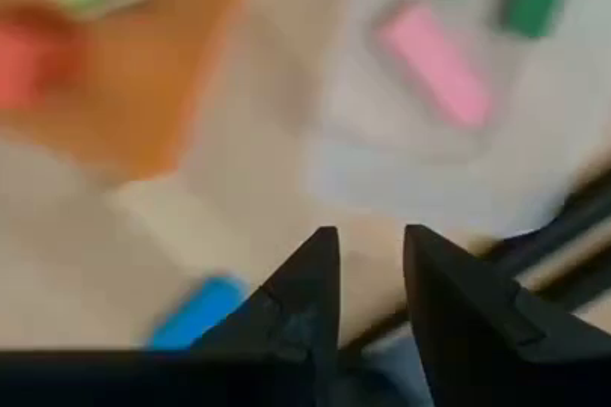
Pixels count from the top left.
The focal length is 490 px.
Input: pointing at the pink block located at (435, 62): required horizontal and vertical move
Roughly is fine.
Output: I'd say 5 cm to the right and 2 cm up.
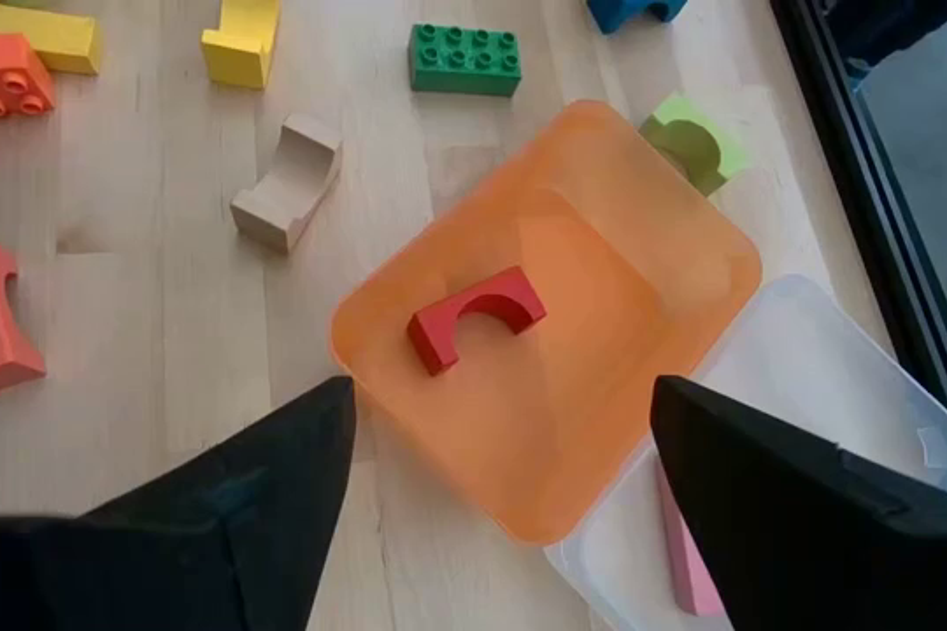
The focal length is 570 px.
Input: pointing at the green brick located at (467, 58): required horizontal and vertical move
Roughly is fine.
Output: I'd say 0 cm to the left and 8 cm up.
